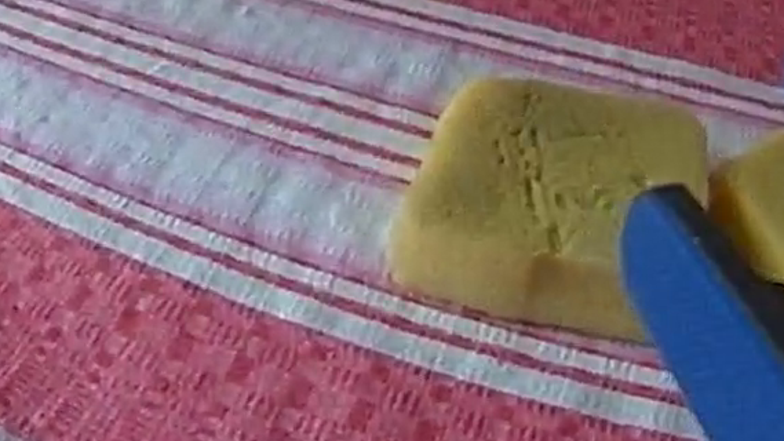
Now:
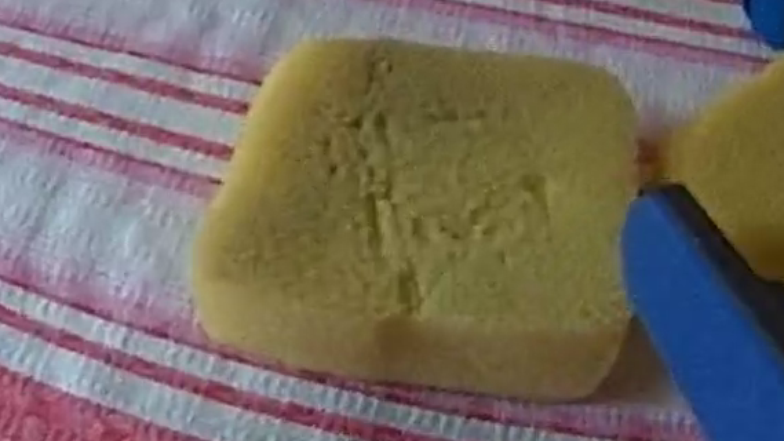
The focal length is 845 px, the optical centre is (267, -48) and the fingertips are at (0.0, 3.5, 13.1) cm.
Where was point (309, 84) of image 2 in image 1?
[482, 104]
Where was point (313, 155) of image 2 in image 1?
[486, 150]
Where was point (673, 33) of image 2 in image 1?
[736, 104]
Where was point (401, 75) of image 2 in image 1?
[547, 103]
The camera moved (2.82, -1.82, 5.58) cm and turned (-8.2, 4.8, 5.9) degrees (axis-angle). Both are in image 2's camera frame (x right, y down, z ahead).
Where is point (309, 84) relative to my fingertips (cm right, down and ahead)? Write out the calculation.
Match in image 1: (482, 104)
Lens distortion: small
Without the rotation = (482, 104) rotated by (8.2, -4.8, -5.9) degrees = (414, -38)
Parallax in y = -38 − 84 = -122 px
Pixels from centre = -38 − (-48) = 10 px
Depth = (focal length × move down − pixels from centre × move ahead) ÷ parallax = (845 × (-1.82) − 10 × 5.58) ÷ (-122) = (-1537.9 − 55.8) ÷ (-122) = -1593.7 ÷ (-122) = 13.1 cm
Right of the camera = (x − centre x) × depth ÷ focal length = (309 − 267) × 13.1 ÷ 845 = 0.7 cm
Down from the camera = (y − centre y) × depth ÷ focal length = (84 − (-48)) × 13.1 ÷ 845 = 2.0 cm
From the fingertips = (right, down, depth) − fingertips = (0.7, 2.0, 13.1) − (0.0, 3.5, 13.1) = (0.7, -1.5, 0.0) cm
If I closed now, would that point be between the fingertips? maybe
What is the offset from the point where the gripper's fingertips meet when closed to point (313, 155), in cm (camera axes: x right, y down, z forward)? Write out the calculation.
Match in image 1: (486, 150)
Lens distortion: small
Without the rotation = (486, 150) rotated by (8.2, -4.8, -5.9) degrees = (420, 5)
Parallax in y = 5 − 155 = -150 px
Pixels from centre = 5 − (-48) = 53 px
Depth = (focal length × move down − pixels from centre × move ahead) ÷ parallax = (845 × (-1.82) − 53 × 5.58) ÷ (-150) = (-1537.9 − 295.74) ÷ (-150) = -1833.64 ÷ (-150) = 12.2 cm
Right of the camera = (x − centre x) × depth ÷ focal length = (313 − 267) × 12.2 ÷ 845 = 0.7 cm
Down from the camera = (y − centre y) × depth ÷ focal length = (155 − (-48)) × 12.2 ÷ 845 = 2.9 cm
From the fingertips = (right, down, depth) − fingertips = (0.7, 2.9, 12.2) − (0.0, 3.5, 13.1) = (0.7, -0.6, -0.9) cm
If I closed now, would that point be between the fingertips? yes
